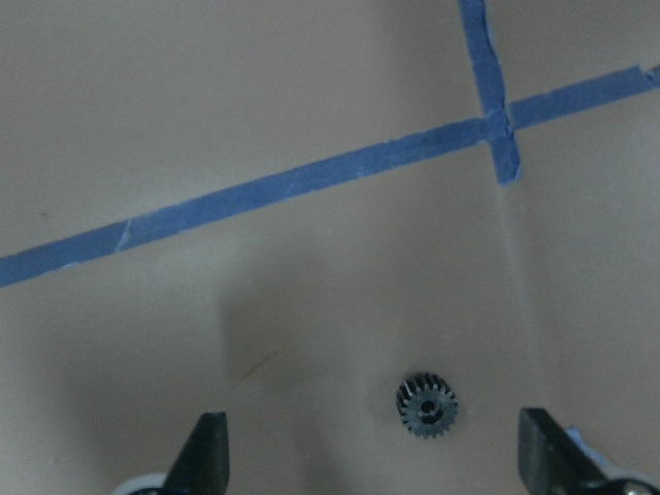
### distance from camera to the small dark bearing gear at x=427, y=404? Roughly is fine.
roughly 18 cm

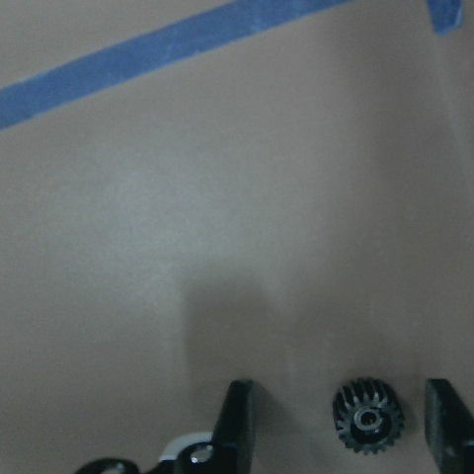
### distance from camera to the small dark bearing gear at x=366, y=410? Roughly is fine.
roughly 15 cm

